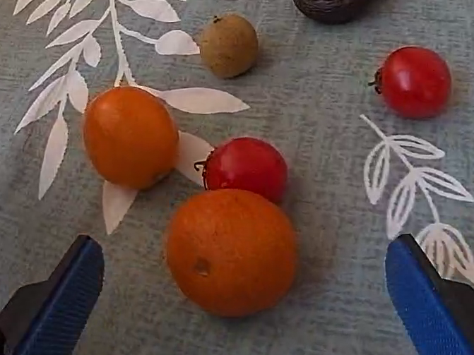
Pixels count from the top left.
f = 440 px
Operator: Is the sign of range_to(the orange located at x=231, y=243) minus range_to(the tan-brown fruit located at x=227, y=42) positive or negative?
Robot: Negative.
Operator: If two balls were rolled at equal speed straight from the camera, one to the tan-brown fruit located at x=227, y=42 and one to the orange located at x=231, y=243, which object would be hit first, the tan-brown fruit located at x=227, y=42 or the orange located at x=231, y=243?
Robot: The orange.
